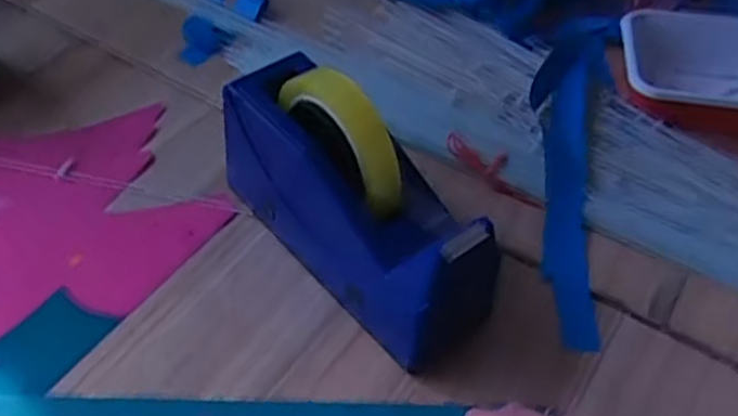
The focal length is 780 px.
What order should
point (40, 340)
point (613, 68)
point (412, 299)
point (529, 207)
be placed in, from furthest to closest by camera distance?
point (613, 68) → point (529, 207) → point (40, 340) → point (412, 299)

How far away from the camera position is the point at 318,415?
0.455 metres

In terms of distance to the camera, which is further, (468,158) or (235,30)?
(235,30)

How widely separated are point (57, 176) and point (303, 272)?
20.1cm

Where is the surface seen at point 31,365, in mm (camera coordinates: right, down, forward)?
(-202, 95, 467)

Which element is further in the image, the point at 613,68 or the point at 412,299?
the point at 613,68

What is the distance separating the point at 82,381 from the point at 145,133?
0.214 m

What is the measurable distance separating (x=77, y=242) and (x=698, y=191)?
1.476 ft

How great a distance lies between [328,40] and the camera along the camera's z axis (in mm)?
736

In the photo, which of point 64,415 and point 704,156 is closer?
point 64,415

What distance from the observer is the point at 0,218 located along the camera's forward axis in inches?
20.83

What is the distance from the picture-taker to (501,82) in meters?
0.681

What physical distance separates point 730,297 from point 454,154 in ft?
0.717

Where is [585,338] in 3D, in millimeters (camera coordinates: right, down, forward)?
(140, 84, 508)

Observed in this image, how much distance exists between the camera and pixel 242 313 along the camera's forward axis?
0.495 m

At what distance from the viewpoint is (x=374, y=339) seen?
49.0 centimetres

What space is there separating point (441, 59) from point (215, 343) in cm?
33.8

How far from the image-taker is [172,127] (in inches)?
25.98

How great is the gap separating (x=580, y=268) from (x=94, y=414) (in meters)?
0.330

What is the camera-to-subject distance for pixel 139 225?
53.9 cm

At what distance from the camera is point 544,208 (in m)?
0.573

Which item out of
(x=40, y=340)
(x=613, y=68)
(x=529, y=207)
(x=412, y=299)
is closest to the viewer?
(x=412, y=299)

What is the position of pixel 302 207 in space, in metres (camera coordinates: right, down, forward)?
(-0.042, 0.000, 0.493)
